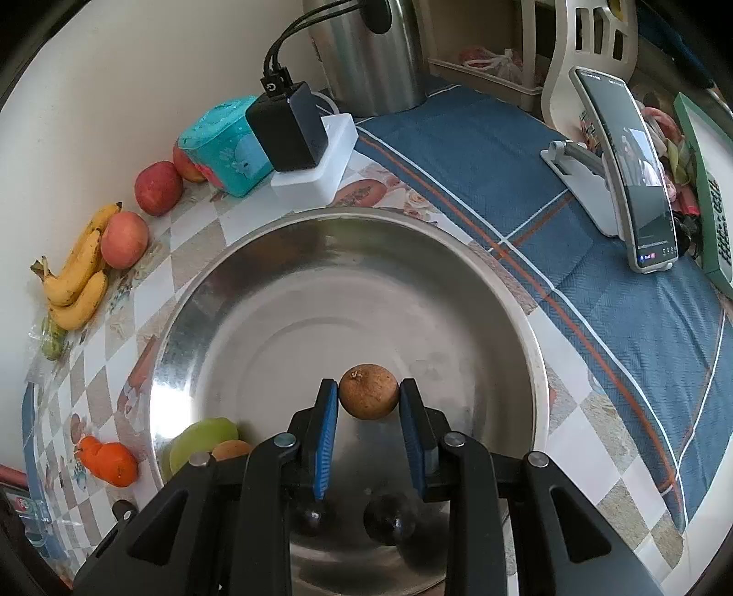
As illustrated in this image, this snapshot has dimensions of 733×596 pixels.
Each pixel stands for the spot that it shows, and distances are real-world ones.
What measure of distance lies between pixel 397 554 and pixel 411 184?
0.25m

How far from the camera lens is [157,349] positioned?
0.511 ft

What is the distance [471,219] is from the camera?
0.598 feet

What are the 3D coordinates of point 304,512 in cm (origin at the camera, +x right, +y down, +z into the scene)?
(-3.1, 9.9, 11.4)

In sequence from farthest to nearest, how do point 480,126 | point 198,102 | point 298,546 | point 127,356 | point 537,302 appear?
1. point 198,102
2. point 480,126
3. point 127,356
4. point 537,302
5. point 298,546

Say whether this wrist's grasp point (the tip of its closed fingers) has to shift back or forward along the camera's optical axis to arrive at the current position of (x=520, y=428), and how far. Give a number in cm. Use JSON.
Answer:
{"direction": "back", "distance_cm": 2.6}

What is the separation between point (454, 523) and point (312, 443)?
48mm

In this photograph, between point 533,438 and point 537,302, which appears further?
point 537,302

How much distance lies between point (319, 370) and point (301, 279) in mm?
63

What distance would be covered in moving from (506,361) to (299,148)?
0.19 meters

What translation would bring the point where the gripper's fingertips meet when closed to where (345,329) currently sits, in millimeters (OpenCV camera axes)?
(-13, -28, 39)

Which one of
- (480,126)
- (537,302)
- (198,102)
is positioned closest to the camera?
(537,302)

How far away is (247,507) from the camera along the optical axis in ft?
0.17

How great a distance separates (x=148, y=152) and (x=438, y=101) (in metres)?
0.42

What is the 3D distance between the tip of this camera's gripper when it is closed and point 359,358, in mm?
33

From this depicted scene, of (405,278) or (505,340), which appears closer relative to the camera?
(505,340)

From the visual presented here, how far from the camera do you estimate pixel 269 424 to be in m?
0.15

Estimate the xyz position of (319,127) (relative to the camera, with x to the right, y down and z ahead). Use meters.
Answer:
(-0.036, -0.150, 0.186)

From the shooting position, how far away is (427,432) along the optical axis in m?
0.08

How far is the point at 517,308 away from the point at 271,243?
15.2 cm

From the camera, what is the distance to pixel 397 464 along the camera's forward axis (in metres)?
0.13

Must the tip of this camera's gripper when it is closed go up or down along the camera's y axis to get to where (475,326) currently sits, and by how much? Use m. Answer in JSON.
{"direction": "up", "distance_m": 0.031}

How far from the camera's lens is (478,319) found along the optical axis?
5.32 inches

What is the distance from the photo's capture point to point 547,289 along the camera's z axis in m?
0.15

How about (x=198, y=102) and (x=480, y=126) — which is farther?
(x=198, y=102)

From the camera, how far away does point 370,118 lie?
0.883ft

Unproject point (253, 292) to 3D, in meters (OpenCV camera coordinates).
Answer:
(-0.079, -0.016, 0.186)
